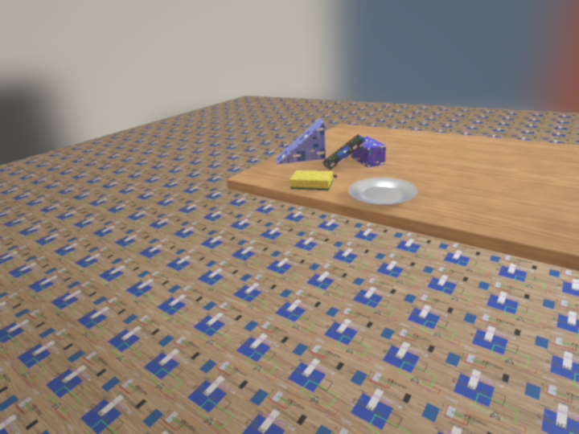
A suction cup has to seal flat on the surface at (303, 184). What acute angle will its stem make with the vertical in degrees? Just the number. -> 89
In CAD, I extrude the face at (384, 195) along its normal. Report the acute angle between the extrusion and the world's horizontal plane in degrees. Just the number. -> 90
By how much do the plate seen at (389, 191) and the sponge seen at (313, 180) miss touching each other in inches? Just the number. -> 2.1
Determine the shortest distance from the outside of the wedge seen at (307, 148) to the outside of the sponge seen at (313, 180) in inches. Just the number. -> 5.7
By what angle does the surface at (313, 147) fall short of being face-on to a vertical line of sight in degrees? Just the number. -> 90
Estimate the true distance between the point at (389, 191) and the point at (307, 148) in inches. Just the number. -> 13.3
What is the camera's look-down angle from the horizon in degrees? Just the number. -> 27
